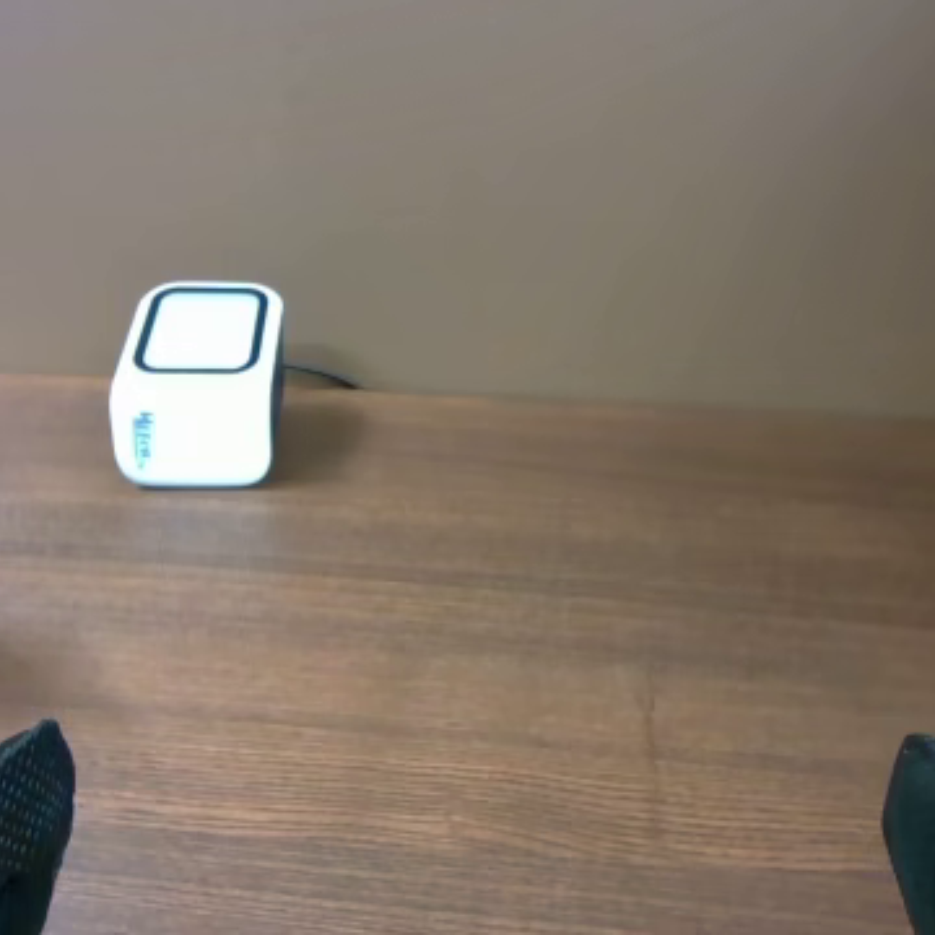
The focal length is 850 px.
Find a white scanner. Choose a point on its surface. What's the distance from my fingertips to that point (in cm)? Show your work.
Where the fingertips would meet: at (478, 774), depth ≈ 9.5 cm
White scanner: at (196, 377), depth ≈ 48.0 cm
Ahead = object depth - fingertip depth = 48.0 - 9.5 = 38.5 cm
Right of the fingertips ≈ -16.2 cm
Down from the fingertips ≈ -8.4 cm
Distance = √(ahead² + right² + down²) = √(38.5² + (-16.2)² + (-8.4)²) = 42.6 cm
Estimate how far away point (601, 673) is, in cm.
36.8
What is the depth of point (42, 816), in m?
0.09
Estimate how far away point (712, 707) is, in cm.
35.3
